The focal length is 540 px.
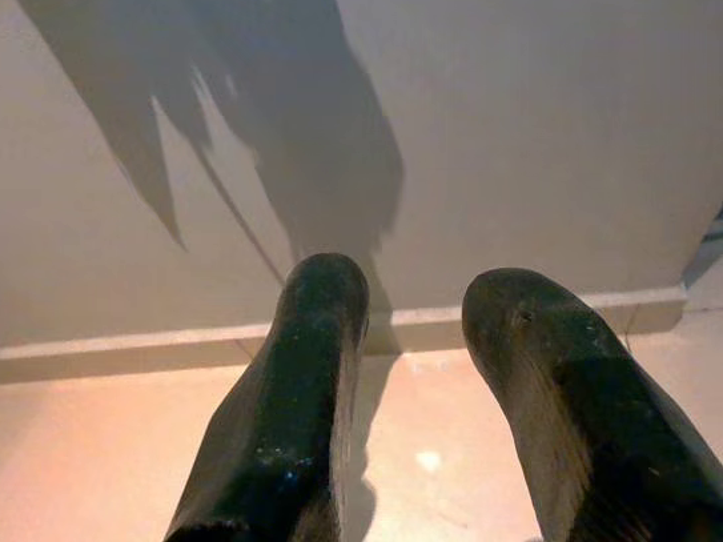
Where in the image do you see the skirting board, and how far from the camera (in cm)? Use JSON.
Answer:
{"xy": [129, 344], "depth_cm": 83.5}

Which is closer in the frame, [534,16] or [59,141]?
[534,16]

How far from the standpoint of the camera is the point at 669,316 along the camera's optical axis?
0.72 m

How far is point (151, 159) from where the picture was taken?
51.0 centimetres

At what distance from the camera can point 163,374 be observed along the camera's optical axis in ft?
2.77

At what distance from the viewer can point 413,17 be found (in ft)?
1.23

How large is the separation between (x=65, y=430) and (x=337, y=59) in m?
0.73

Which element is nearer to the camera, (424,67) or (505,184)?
(424,67)

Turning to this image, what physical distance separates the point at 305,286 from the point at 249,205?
490 mm

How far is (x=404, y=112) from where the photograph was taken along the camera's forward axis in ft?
1.47

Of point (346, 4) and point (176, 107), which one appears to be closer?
point (346, 4)

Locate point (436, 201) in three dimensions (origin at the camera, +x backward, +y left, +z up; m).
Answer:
(-0.544, -0.076, 0.071)

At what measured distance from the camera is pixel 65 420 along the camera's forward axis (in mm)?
844

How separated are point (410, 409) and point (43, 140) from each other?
53.9 centimetres

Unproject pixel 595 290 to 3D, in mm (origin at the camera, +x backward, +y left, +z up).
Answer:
(-696, -308, -26)

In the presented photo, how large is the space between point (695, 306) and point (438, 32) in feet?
1.97

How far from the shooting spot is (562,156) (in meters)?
0.48

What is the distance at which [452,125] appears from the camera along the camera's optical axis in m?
0.46
